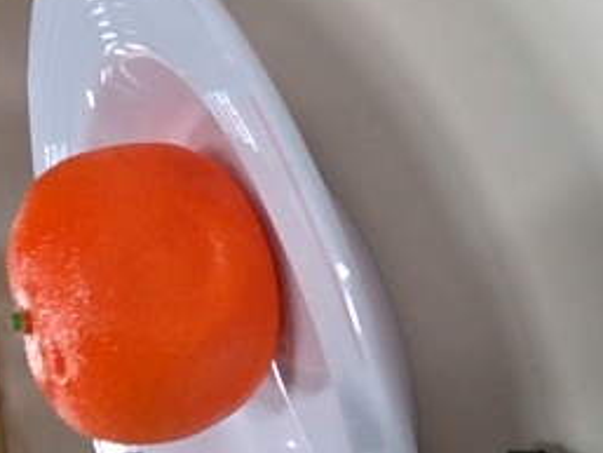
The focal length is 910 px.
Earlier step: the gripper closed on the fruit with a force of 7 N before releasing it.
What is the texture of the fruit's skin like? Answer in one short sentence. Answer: The skin is shiny and finely dimpled.
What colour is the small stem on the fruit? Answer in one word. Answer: Green
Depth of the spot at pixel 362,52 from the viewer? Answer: 0.178 m
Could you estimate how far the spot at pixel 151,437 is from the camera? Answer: 0.223 m
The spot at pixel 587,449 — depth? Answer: 0.148 m
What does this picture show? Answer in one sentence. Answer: A round orange citrus fruit with a small green stem sits in a glossy white dish on a plain greyish-beige surface.
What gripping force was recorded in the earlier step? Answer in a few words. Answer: 7 N
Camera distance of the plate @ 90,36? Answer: 0.229 m
